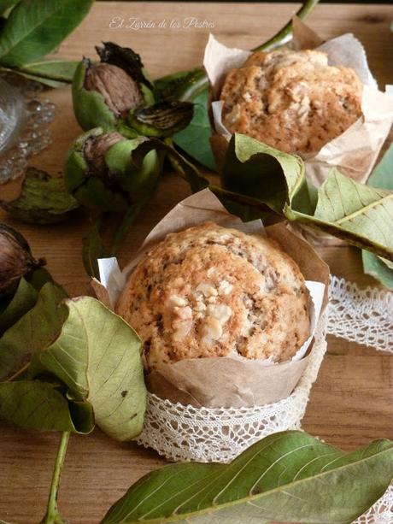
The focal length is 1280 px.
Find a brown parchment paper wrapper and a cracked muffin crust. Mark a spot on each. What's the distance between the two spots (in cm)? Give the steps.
Brown parchment paper wrapper: at (219, 370), depth ≈ 49.1 cm
Cracked muffin crust: at (217, 297), depth ≈ 50.9 cm
Difference across the image ≈ 2.7 cm
Depth difference = 50.9 - 49.1 = 1.8 cm
Straight-line distance = √(difference across the image² + depth difference²) = √(2.7² + 1.8²) = 3.2 cm
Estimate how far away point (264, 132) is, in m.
0.59
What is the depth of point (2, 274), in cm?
55.5
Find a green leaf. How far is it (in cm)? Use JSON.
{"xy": [100, 365], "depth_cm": 48.2}
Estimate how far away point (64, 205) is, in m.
0.62
